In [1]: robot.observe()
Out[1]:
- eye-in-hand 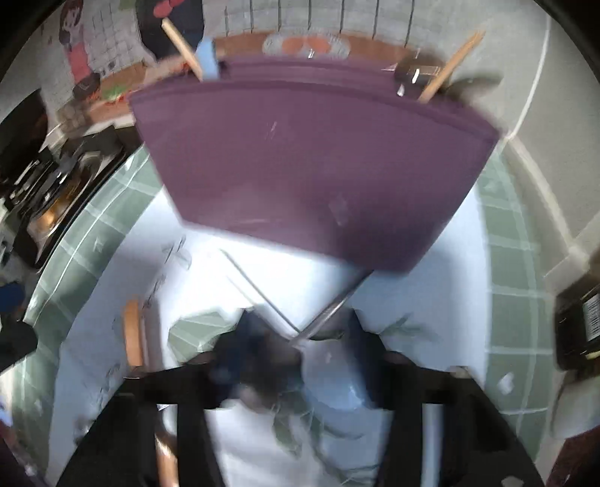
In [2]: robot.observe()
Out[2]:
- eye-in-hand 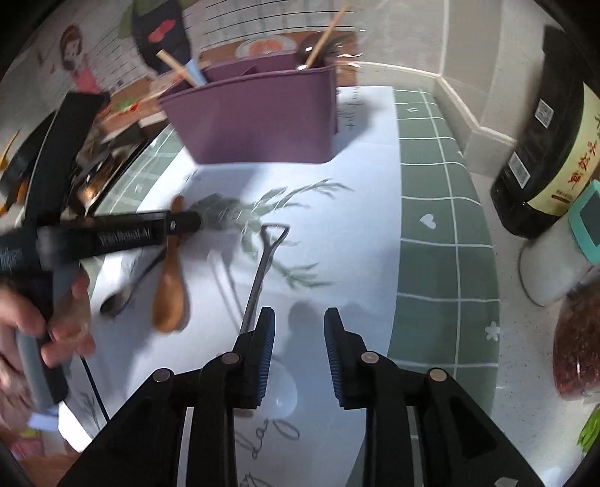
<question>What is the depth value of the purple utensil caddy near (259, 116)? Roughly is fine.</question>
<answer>Approximately 7 inches.</answer>
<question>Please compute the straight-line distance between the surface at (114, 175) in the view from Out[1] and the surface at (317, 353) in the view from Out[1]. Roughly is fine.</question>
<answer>Approximately 11 inches.</answer>
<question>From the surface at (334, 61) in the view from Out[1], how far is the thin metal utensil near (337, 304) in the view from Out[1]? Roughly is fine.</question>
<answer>Approximately 6 inches.</answer>
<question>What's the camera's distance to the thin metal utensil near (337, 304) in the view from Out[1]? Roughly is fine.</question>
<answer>Approximately 5 inches.</answer>
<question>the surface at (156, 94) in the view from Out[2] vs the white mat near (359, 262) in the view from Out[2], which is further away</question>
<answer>The surface at (156, 94) in the view from Out[2].</answer>
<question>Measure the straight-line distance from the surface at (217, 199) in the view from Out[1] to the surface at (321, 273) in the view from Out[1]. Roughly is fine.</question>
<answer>Approximately 3 inches.</answer>
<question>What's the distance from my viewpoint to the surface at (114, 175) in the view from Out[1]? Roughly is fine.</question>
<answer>Approximately 7 inches.</answer>
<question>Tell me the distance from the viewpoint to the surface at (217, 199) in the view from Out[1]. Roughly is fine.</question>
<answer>Approximately 5 inches.</answer>
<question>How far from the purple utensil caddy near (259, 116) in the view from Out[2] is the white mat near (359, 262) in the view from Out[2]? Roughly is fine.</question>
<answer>Approximately 6 inches.</answer>
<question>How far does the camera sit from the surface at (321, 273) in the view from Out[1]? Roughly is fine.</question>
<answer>Approximately 6 inches.</answer>
